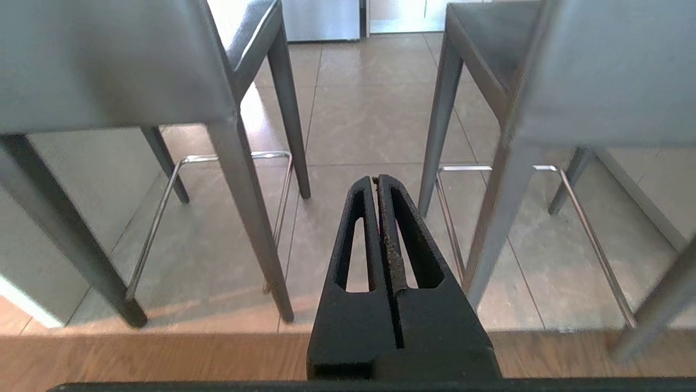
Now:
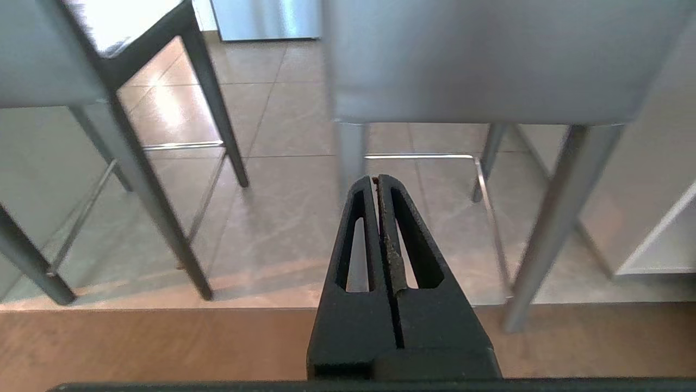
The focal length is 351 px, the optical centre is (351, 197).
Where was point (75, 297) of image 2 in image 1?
[147, 319]
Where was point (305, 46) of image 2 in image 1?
[340, 48]
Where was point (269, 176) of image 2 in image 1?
[330, 186]
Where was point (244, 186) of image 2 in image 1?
[306, 197]
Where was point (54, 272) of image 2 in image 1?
[132, 292]
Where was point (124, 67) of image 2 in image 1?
[244, 79]
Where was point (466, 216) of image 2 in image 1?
[546, 230]
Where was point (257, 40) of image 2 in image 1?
[293, 42]
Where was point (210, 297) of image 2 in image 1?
[291, 320]
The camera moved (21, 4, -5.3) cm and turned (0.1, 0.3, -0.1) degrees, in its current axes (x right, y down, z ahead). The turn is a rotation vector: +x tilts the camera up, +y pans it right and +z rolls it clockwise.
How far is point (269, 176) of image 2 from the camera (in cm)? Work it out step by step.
In image 1: (330, 186)
Lens distortion: small
Corrected for the turn = (330, 186) rotated by (-0.1, -0.3, 0.1) degrees = (328, 187)
Shift in x = 328 − 269 = 59 px
Pixels from centre = 328 − 351 = -23 px
Depth = (focal length × move right − pixels from centre × move ahead) ÷ shift = (351 × 21 − (-23) × (-5.3)) ÷ 59 = (7371 − 121.9) ÷ 59 = 7249.1 ÷ 59 = 122.9 cm
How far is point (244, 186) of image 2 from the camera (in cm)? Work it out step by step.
In image 1: (306, 197)
Lens distortion: small
Corrected for the turn = (306, 197) rotated by (-0.1, -0.3, 0.1) degrees = (304, 198)
Shift in x = 304 − 244 = 60 px
Pixels from centre = 304 − 351 = -47 px
Depth = (focal length × move right − pixels from centre × move ahead) ÷ shift = (351 × 21 − (-47) × (-5.3)) ÷ 60 = (7371 − 249.1) ÷ 60 = 7121.9 ÷ 60 = 118.7 cm
